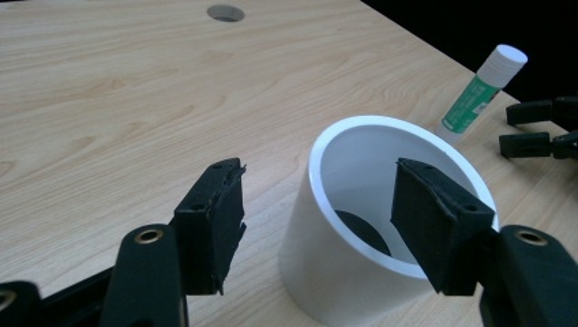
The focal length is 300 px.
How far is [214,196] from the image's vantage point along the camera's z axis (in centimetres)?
7.7

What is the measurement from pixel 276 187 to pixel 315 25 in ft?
0.962

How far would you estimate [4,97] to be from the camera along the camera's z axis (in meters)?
0.241

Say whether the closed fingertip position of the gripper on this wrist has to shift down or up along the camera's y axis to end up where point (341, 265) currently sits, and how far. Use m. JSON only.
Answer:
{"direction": "down", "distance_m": 0.034}

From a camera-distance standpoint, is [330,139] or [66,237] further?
[66,237]

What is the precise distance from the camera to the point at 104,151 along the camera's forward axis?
0.739 feet

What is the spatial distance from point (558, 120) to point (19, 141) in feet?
1.639

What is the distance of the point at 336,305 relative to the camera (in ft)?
0.489

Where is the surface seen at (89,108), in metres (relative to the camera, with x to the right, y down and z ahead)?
(-0.170, -0.047, 0.250)

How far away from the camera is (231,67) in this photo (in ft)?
1.058

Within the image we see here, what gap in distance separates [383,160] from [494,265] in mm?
109

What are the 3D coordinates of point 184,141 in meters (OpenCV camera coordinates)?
(-0.087, -0.019, 0.247)

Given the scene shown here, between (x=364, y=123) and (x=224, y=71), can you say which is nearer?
(x=364, y=123)

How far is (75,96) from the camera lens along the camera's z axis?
256 mm

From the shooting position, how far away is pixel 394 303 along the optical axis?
0.427ft

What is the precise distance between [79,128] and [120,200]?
0.081 m

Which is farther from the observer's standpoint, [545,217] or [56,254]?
[545,217]

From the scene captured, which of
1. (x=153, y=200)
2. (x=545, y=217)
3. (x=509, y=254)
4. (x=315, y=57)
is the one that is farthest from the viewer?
(x=315, y=57)

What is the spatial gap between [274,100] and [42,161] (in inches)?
7.71

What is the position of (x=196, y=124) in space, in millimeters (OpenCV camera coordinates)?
(-81, -34, 260)

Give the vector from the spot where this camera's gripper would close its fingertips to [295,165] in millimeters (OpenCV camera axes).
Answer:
(-5, -6, 137)

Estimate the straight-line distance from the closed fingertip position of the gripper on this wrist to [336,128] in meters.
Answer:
0.043

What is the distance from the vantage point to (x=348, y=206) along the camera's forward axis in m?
0.202

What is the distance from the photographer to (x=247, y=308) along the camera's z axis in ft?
0.573

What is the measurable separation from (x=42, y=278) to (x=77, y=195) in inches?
2.18

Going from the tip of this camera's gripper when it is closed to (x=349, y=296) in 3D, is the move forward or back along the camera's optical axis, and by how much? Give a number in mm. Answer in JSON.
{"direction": "forward", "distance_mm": 21}

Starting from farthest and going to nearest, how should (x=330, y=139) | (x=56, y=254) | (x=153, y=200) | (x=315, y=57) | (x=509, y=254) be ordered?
(x=315, y=57)
(x=153, y=200)
(x=56, y=254)
(x=330, y=139)
(x=509, y=254)
